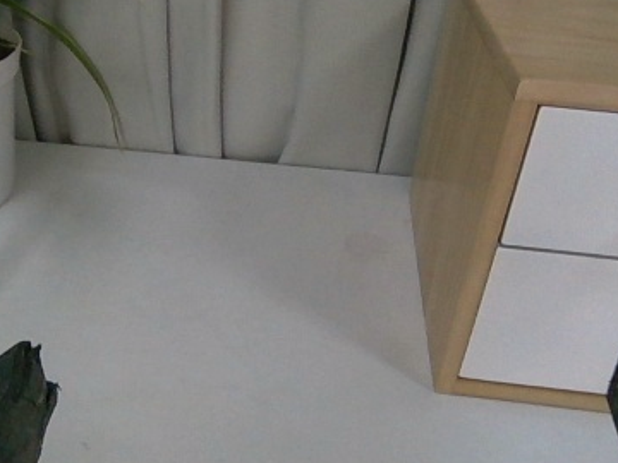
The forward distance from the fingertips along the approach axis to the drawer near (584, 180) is 23.5 cm.
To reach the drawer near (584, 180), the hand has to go right.
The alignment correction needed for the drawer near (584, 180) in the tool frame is 15.7 cm to the right and 7.6 cm down.
